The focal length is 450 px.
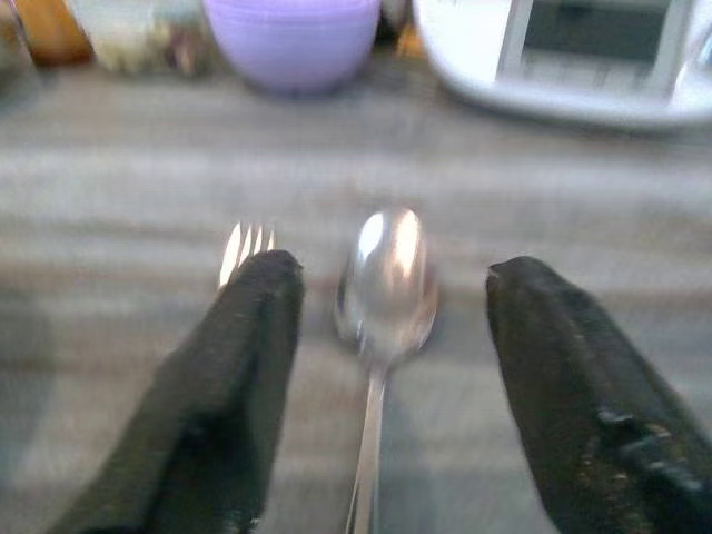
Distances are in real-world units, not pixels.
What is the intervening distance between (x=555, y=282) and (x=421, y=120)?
20.2 centimetres

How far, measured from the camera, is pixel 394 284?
0.498ft

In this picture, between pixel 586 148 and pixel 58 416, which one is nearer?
pixel 58 416

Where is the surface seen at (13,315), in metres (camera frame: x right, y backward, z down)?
(-0.113, -0.148, 0.019)

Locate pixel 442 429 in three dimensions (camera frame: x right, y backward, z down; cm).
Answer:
(2.3, -12.2, 4.7)

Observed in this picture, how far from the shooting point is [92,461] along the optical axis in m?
0.113

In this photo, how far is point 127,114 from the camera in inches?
10.54

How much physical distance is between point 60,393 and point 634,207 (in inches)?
9.12

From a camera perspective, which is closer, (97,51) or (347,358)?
(347,358)

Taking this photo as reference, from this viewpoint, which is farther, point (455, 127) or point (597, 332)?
point (455, 127)

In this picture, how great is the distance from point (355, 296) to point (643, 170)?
175mm

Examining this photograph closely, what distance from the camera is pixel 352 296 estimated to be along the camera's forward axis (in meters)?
0.152

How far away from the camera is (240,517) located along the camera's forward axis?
66 mm

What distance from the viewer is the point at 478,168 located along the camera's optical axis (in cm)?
22.7

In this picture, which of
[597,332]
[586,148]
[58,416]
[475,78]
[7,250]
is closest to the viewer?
[597,332]

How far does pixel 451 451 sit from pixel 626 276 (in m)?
0.101

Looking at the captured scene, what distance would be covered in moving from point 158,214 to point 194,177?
0.102 feet

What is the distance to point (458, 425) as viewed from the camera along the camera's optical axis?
4.82 inches

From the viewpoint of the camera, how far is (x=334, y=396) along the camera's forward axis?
12.8 cm

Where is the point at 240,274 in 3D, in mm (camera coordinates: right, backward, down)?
(-24, -94, 3)

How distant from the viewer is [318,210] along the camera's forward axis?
7.66 inches

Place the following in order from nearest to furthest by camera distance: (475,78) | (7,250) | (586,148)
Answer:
(7,250), (586,148), (475,78)

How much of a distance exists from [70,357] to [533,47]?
0.314 m
